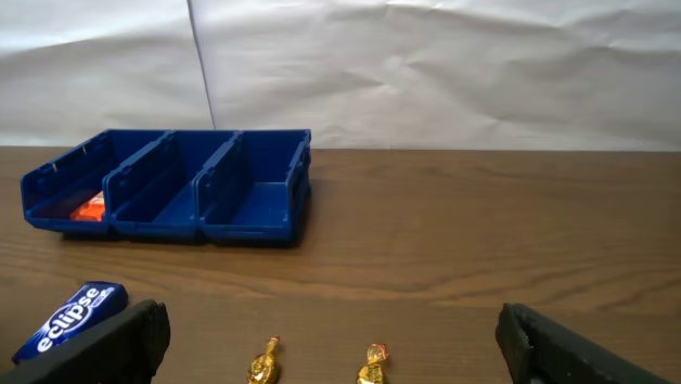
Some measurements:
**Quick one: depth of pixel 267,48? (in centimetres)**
53.4 cm

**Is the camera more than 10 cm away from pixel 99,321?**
yes

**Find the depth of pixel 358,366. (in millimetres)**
266 mm

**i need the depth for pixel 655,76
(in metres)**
0.515 m

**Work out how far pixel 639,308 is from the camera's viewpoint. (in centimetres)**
30.6 cm

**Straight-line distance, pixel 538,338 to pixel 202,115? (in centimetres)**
60.8 cm

